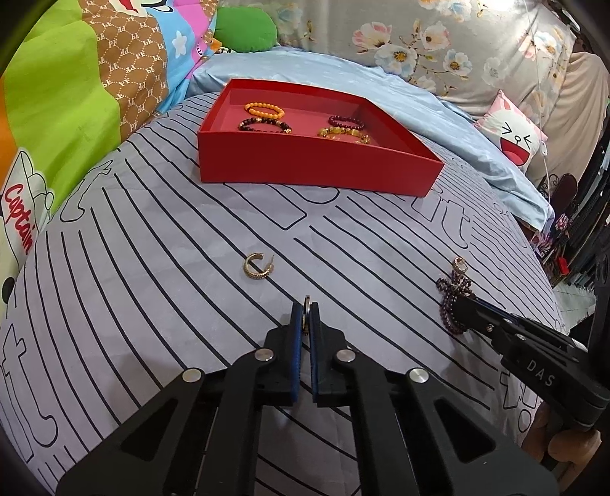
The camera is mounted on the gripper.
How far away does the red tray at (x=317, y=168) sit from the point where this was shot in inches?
7.6 inches.
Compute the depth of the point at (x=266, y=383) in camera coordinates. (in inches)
2.6 inches.
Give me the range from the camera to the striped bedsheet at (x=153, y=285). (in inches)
4.8 inches.
